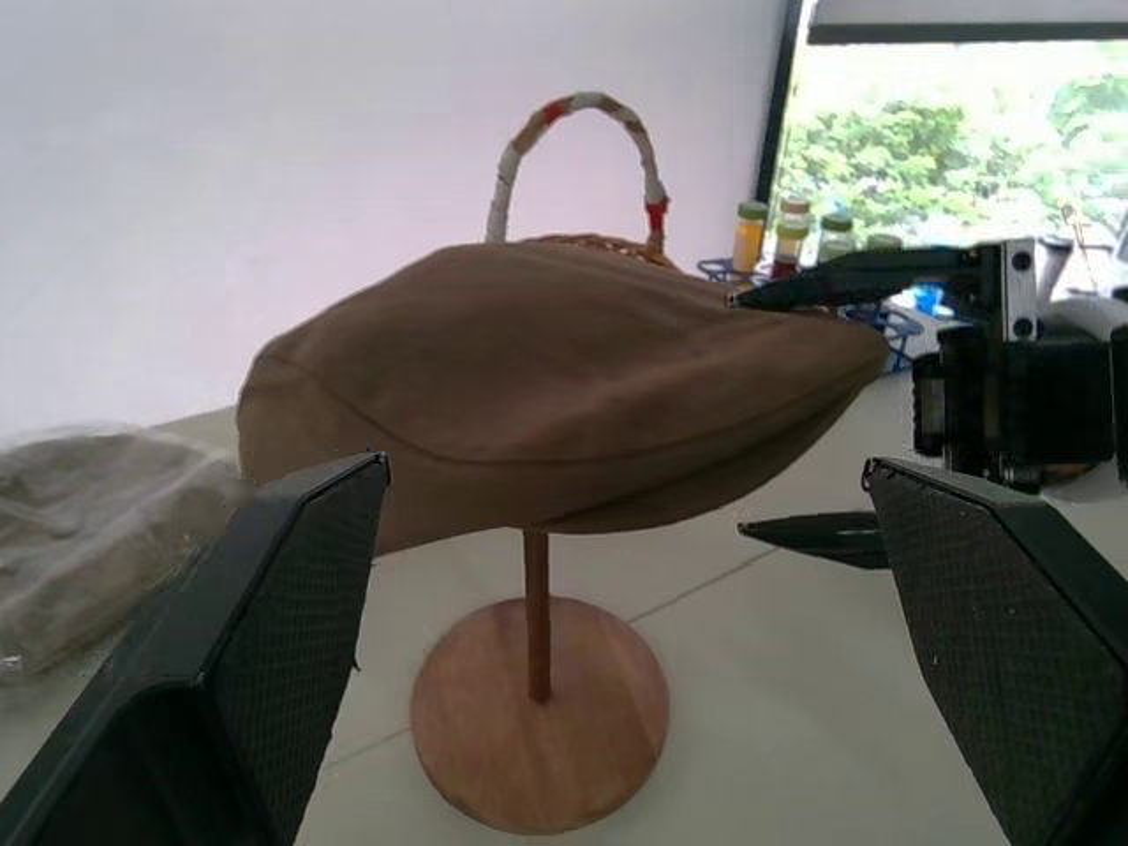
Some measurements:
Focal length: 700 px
Operator: Set the gripper width for the hat stand seen at [540, 707]: how wide is it, in mm? Reply in plain English.
Robot: Probably around 135 millimeters.
Operator: How much distance lies between the hat stand seen at [540, 707] and the cap seen at [547, 388], point to point, in mm? Reply in plain English.
Robot: About 229 millimeters.
Operator: Which is the more distant of the hat stand seen at [540, 707] and the cap seen at [547, 388]? Reply in plain English.
Robot: I think the hat stand.
